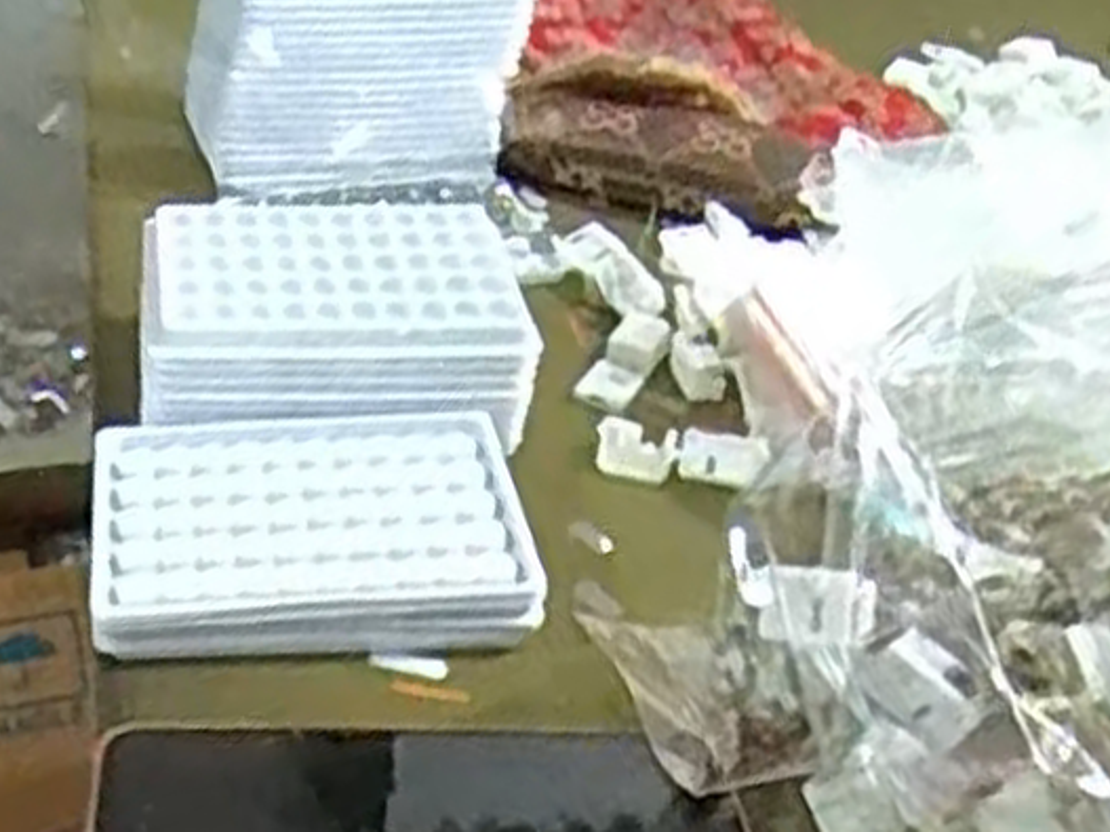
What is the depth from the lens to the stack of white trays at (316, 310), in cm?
56.5
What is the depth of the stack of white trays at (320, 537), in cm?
50.1
